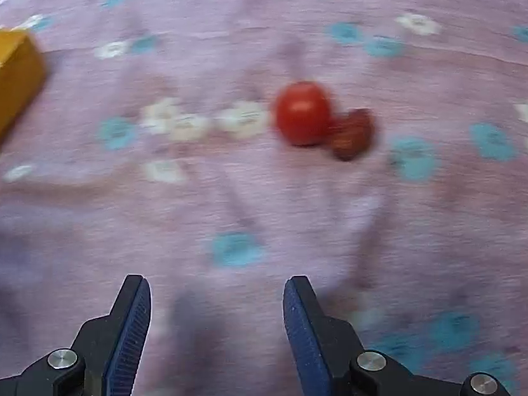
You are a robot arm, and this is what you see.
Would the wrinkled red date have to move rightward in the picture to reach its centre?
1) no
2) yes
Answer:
1
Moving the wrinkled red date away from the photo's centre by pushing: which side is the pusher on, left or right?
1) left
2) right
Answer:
1
